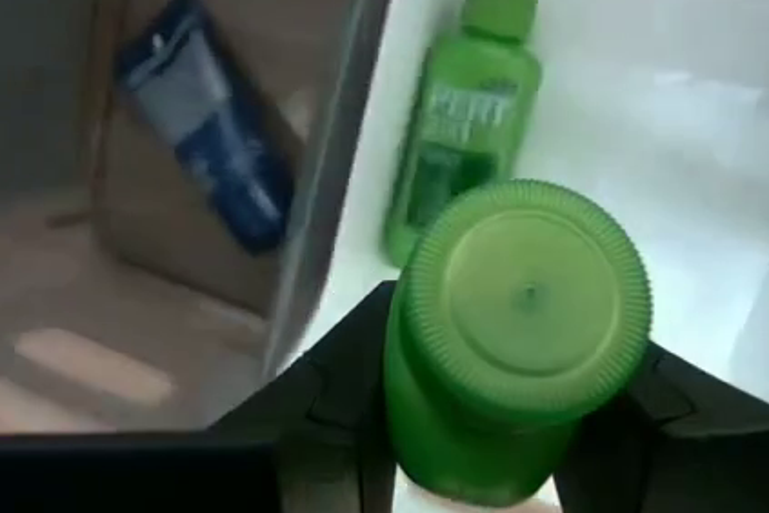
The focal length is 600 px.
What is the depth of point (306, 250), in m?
0.163
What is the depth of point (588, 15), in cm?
19.8
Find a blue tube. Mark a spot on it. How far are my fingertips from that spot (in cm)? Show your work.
Where the fingertips would meet: at (476, 313), depth ≈ 10.9 cm
Blue tube: at (197, 97), depth ≈ 21.9 cm
Forward = object depth - fingertip depth = 21.9 - 10.9 = 11.0 cm
Right of the fingertips ≈ -9.2 cm
Down from the fingertips ≈ -6.1 cm
Straight-line distance = √(forward² + right² + down²) = √(11.0² + (-9.2)² + (-6.1)²) = 15.6 cm
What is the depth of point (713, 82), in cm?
19.1
